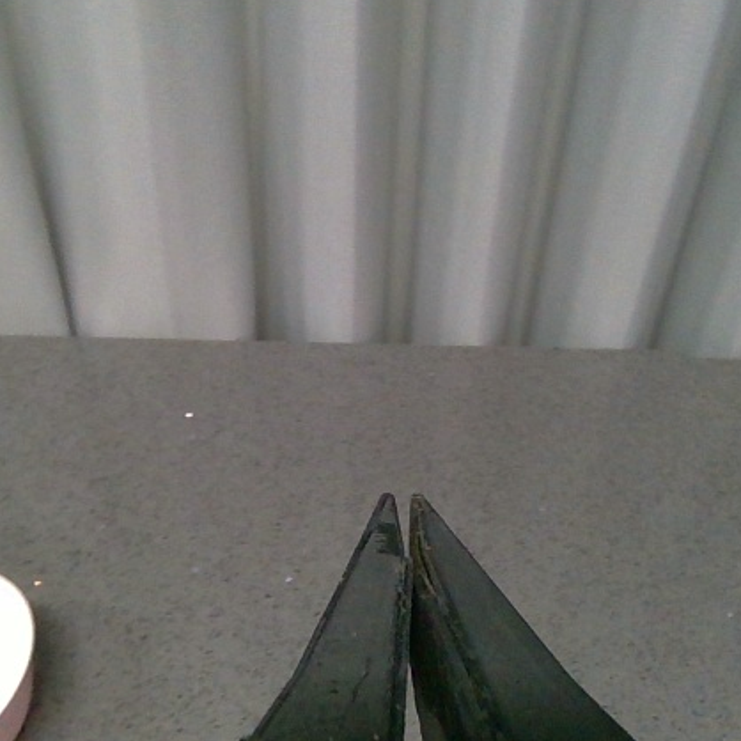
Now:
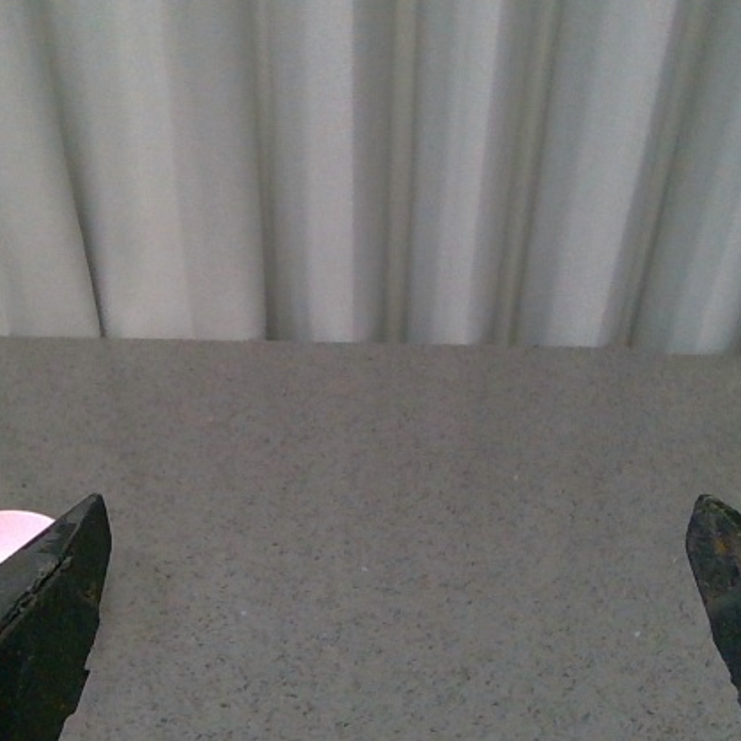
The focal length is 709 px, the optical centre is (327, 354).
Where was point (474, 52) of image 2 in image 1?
[497, 15]
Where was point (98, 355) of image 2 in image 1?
[67, 357]
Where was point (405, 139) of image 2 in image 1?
[414, 115]
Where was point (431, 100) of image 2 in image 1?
[446, 71]
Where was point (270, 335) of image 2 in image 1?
[260, 335]
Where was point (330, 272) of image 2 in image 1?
[328, 266]
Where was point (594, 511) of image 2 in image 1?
[634, 552]
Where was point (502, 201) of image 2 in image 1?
[523, 187]
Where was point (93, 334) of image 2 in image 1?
[61, 332]
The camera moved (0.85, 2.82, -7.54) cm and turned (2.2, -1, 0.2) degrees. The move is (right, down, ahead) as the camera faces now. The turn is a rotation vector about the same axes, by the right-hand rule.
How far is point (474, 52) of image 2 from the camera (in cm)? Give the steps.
Same point in image 1: (497, 15)
Lens distortion: small
Corrected for the turn = (497, 15) rotated by (-2.2, 1, -0.2) degrees = (506, 46)
Shift in x = 506 - 474 = 32 px
Pixels from centre = 506 - 327 = 179 px
Depth = (focal length × move right - pixels from centre × move ahead) / shift = (709 × 0.85 - 179 × (-7.54)) / 32 = (602.65 - (-1349.66)) / 32 = 1952.31 / 32 = 61.0 cm
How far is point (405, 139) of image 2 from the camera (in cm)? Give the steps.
Same point in image 1: (414, 115)
Lens distortion: small
Corrected for the turn = (414, 115) rotated by (-2.2, 1, -0.2) degrees = (425, 144)
Shift in x = 425 - 405 = 20 px
Pixels from centre = 425 - 327 = 98 px
Depth = (focal length × move right - pixels from centre × move ahead) / shift = (709 × 0.85 - 98 × (-7.54)) / 20 = (602.65 - (-738.92)) / 20 = 1341.57 / 20 = 67.1 cm
